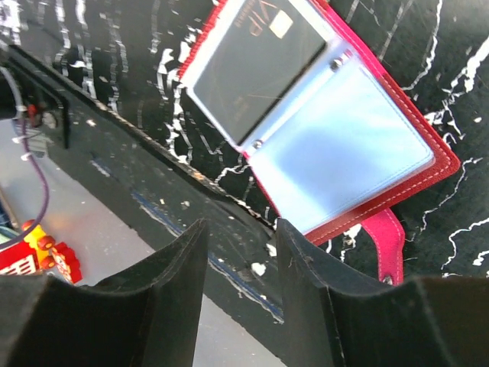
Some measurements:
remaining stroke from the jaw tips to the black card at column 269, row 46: 9cm
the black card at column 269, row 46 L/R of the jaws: Right
